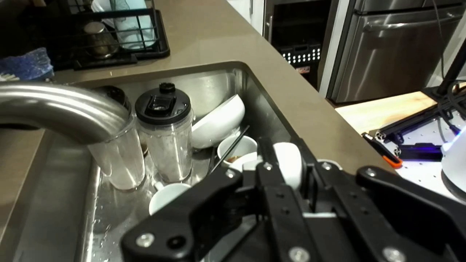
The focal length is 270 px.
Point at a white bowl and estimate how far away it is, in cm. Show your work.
Location: (214, 127)
Opposite edges: (209, 112), (227, 136)
Size in pixels = sqrt((227 - 209)^2 + (136 - 112)^2) = 30 px
True size ≈ 6.7 cm
Depth = focal length * true size / size in pixels = 270 * 6.7 / 30 = 60.3 cm
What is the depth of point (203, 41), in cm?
72.6
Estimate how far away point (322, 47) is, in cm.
197.1
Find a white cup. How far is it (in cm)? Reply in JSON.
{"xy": [167, 193], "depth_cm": 49.2}
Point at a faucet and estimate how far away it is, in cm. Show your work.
Location: (65, 109)
Opposite edges: (56, 131), (68, 86)
Size in pixels = sqrt((68 - 56)^2 + (131 - 86)^2) = 47 px
True size ≈ 3.5 cm
Depth = focal length * true size / size in pixels = 270 * 3.5 / 47 = 20.1 cm
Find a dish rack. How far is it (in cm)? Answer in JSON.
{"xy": [52, 23], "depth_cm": 56.8}
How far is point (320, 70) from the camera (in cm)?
208.6
